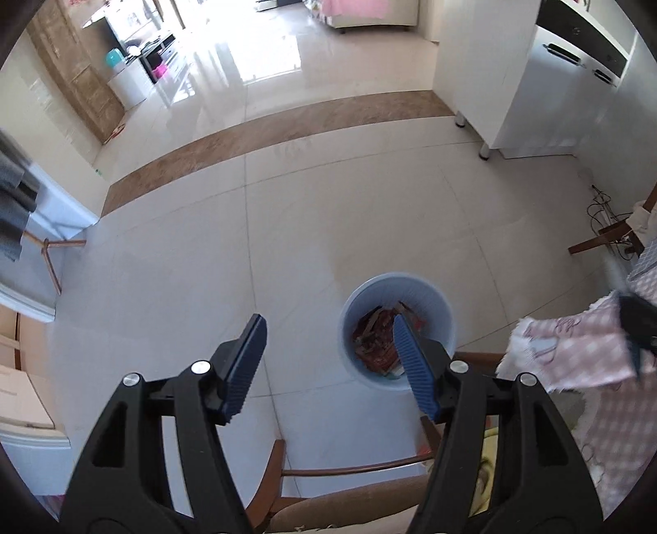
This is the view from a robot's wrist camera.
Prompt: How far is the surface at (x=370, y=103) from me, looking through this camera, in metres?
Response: 1.129

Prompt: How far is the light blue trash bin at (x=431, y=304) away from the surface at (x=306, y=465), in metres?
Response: 0.598

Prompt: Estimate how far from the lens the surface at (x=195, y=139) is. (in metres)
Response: 1.164

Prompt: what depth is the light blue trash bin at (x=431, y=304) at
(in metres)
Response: 0.516

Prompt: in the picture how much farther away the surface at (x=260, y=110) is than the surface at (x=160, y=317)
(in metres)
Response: 0.429

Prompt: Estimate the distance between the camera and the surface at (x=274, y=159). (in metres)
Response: 1.012

